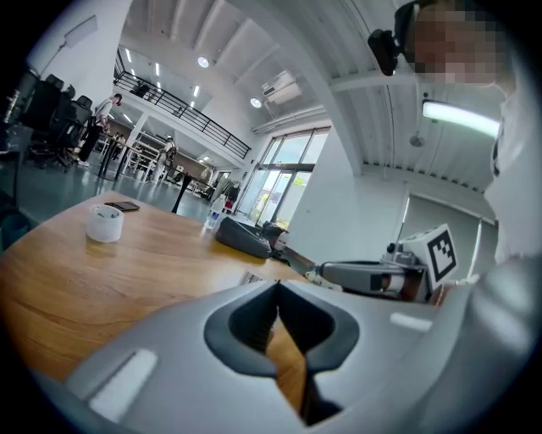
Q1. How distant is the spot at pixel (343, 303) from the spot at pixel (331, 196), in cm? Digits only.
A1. 307.1

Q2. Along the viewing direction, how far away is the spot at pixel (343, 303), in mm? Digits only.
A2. 57

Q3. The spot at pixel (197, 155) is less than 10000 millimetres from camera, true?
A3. Yes

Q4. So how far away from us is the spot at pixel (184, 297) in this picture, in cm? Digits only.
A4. 21.1

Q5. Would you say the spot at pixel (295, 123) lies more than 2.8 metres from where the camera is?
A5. Yes

